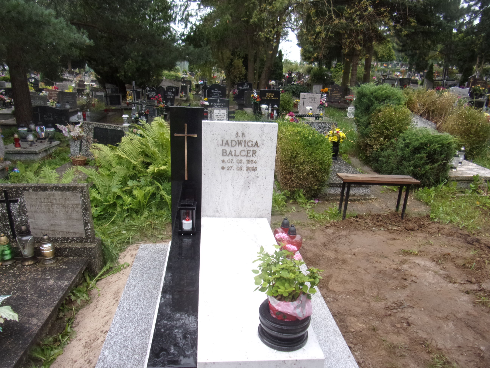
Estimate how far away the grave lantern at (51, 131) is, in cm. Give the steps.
Edges: (48, 124), (53, 139)
True size ≈ 25.3 cm
Size in pixels = √((53 - 48)² + (139 - 124)²) = 16 px
Focal length ≈ 340 px
Distance = focal length × true size / size in pixels = 340 × 25.3 / 16 = 537.6 cm
